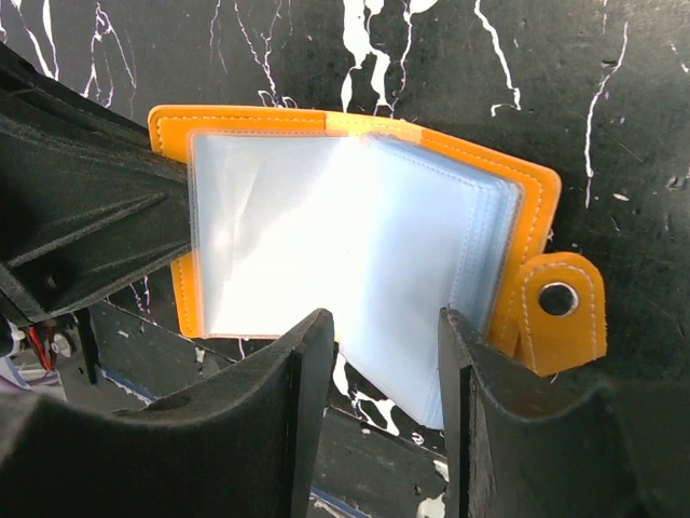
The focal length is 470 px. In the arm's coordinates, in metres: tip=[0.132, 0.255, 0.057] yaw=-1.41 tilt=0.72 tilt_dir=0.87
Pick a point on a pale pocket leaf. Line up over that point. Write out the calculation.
Pale pocket leaf: pixel (401, 357)
Where the gripper would land: (403, 303)
Offset right in the picture ≈ -0.001 m
Offset up in the picture ≈ -0.022 m
Picture right, in the arm's axes = (cos(yaw), sin(yaw)) = (cos(-1.41), sin(-1.41)) = (0.160, -0.987)
Picture up, in the arm's axes = (-sin(yaw), cos(yaw)) = (0.987, 0.160)
Move = offset right · picture right + offset up · picture up = -0.001 · (0.160, -0.987) + (-0.022) · (0.987, 0.160) = (-0.022, -0.003) m
Goal = tip + move = (0.132, 0.255) + (-0.022, -0.003) = (0.110, 0.252) m
Length of the move = √((-0.022)² + (-0.003)²) = 0.022 m
Lined up already (within 0.02 m)? 0.022 ≥ 0.02, so no
